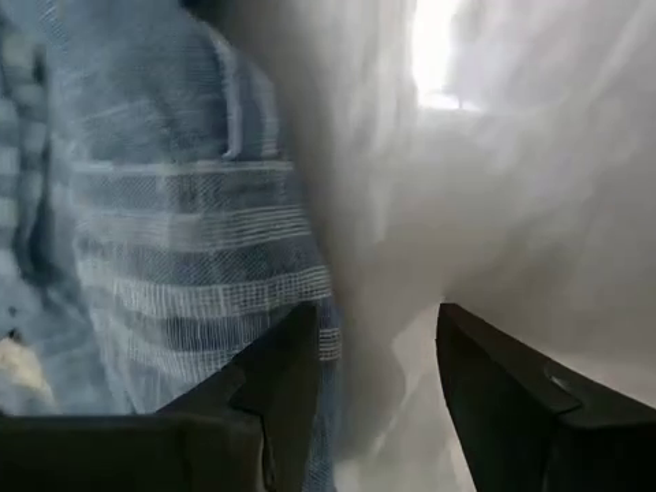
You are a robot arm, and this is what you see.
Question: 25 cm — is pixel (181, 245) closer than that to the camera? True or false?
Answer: true

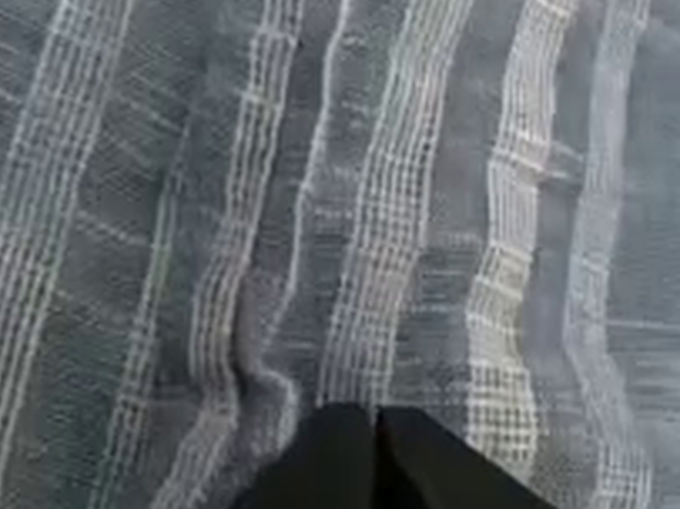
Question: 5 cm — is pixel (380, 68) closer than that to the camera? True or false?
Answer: false

